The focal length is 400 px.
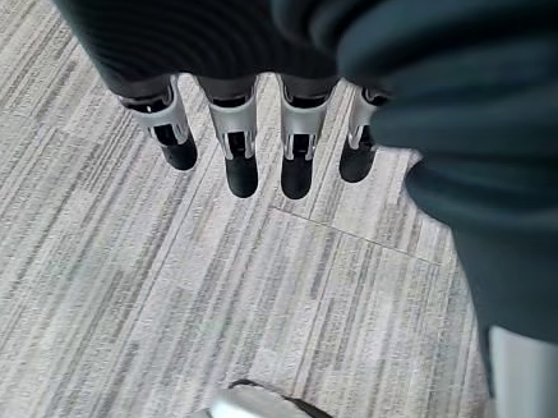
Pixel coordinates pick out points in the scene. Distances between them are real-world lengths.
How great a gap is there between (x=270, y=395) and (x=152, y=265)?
331 mm

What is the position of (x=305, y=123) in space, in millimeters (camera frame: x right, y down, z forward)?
(10, -32, 154)

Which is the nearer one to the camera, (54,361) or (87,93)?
(54,361)

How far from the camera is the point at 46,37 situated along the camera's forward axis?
2.333 feet

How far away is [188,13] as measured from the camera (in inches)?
3.02

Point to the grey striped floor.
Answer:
(32, 304)

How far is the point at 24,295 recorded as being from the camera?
55.0cm

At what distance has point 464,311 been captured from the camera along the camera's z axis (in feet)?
1.998

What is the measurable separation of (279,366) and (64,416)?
0.932 feet

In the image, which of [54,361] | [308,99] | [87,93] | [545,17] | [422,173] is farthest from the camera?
[87,93]

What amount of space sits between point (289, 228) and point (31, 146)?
0.416m

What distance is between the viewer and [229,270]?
0.592m

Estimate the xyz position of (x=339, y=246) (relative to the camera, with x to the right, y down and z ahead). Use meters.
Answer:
(0.095, 0.059, 0.626)

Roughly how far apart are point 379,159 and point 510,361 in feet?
2.134

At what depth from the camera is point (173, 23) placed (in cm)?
7.9

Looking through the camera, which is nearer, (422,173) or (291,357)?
(422,173)

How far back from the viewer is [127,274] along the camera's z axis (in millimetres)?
574

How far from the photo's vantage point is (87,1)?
7.6cm
